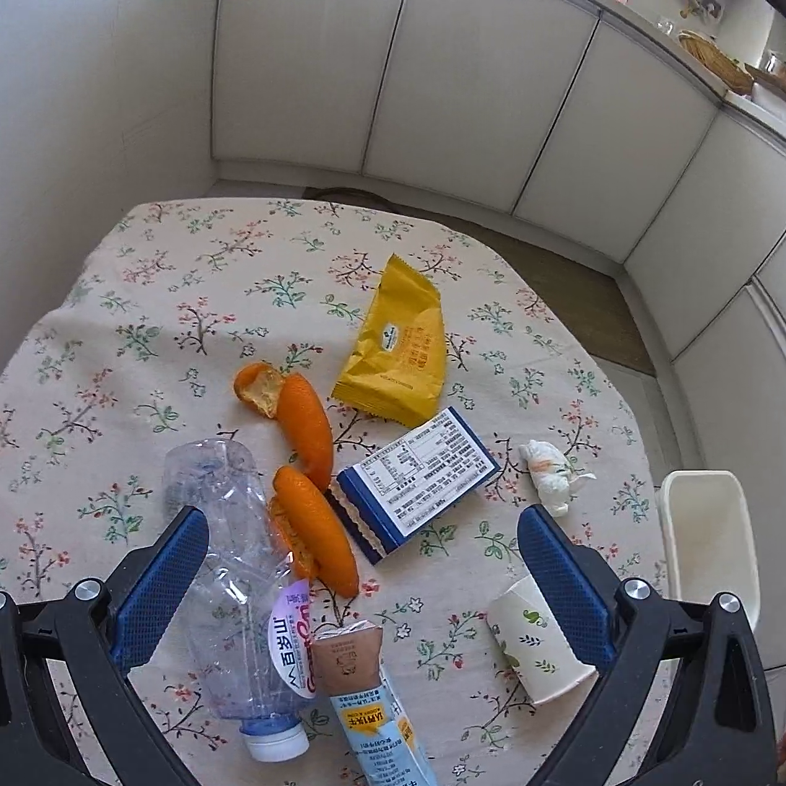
<question>Would the yellow snack wrapper need a longer hook than the plastic bottle at (246,591) to pull it in to the camera?</question>
<answer>Yes.</answer>
<question>Suppose we store range-from-camera for the yellow snack wrapper and the plastic bottle at (246,591). Which gets the maximum of the two ranges, the plastic bottle at (246,591) or the yellow snack wrapper?</question>
<answer>The yellow snack wrapper.</answer>
<question>Drawing a vertical line through the plastic bottle at (246,591), how many of the yellow snack wrapper and the plastic bottle at (246,591) lie strictly to its left in the picture: one or none?</question>
<answer>None.</answer>
<question>If the arm reached for the image centre instead of the plastic bottle at (246,591), which way would it need to shift to reach the plastic bottle at (246,591), left or right?</question>
<answer>Left.</answer>
<question>Reading the picture upward from its lower edge, which comes last, the yellow snack wrapper or the plastic bottle at (246,591)?</question>
<answer>The yellow snack wrapper.</answer>
